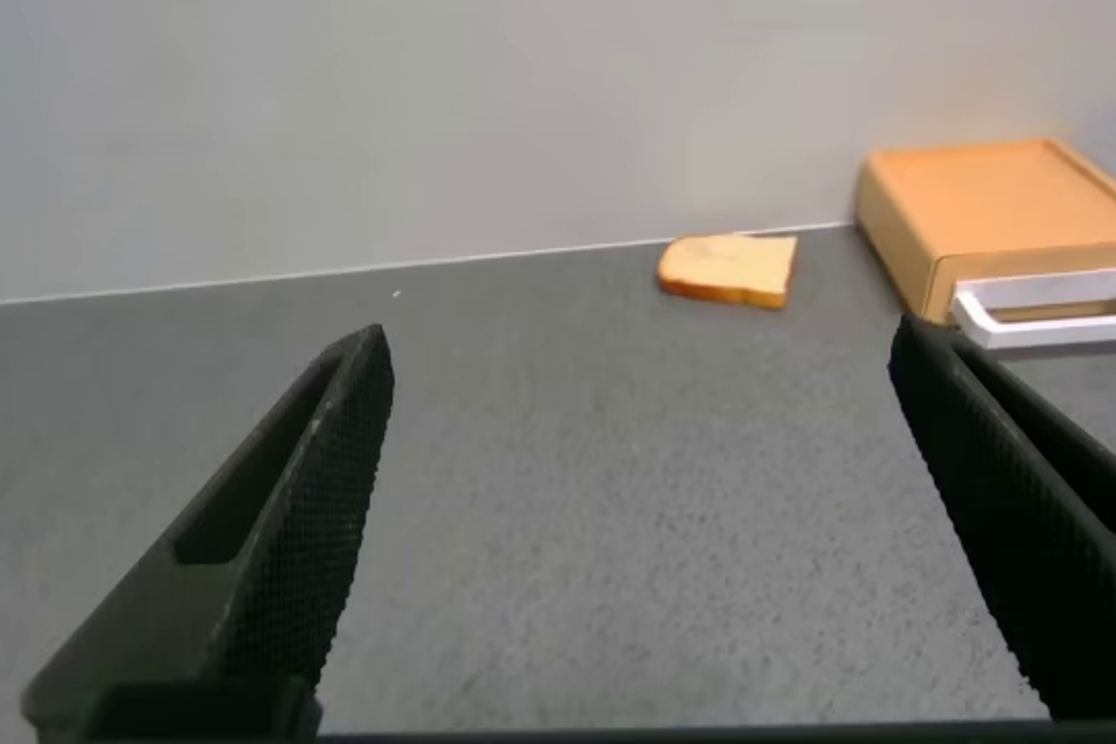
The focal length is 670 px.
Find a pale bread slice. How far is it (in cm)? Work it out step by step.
Location: (718, 267)
Edges: (658, 271), (790, 271)
Size in pixels = 790 − 658 = 132 px
Physical size ≈ 13.0 cm
Distance from the camera = focal length × physical size / size in pixels = 670 × 13.0 / 132 = 66.0 cm
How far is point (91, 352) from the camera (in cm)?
73.5
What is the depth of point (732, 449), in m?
0.513
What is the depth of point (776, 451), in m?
0.506
